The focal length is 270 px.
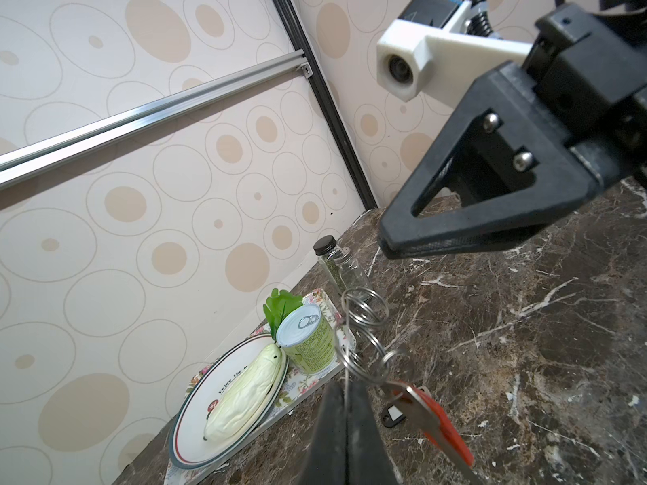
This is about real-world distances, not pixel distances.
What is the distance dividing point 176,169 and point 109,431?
1.432ft

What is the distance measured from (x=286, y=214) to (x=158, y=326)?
351mm

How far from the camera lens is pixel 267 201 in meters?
0.679

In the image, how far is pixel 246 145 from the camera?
0.646m

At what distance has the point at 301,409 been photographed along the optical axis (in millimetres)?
360

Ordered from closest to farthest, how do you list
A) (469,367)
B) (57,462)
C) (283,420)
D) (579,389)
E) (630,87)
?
(630,87), (579,389), (469,367), (283,420), (57,462)

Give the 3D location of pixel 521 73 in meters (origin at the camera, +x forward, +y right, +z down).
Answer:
(0.113, 0.088, -0.070)

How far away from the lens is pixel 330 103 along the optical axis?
77.5 cm

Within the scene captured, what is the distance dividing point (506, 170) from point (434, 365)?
0.257 m

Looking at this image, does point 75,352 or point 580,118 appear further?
point 75,352

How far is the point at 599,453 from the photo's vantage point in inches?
7.22

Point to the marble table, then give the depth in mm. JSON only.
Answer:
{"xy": [589, 336], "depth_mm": 244}

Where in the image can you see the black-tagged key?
(394, 417)

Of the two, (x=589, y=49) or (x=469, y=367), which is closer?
(x=589, y=49)

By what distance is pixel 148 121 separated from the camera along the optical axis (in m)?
0.498

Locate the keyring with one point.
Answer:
(356, 336)

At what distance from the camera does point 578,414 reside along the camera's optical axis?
20.6 cm

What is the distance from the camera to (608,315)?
24.8cm

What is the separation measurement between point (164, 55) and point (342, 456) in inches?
27.01

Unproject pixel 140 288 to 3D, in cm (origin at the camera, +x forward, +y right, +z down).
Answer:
(51.5, -32.6, 7.7)
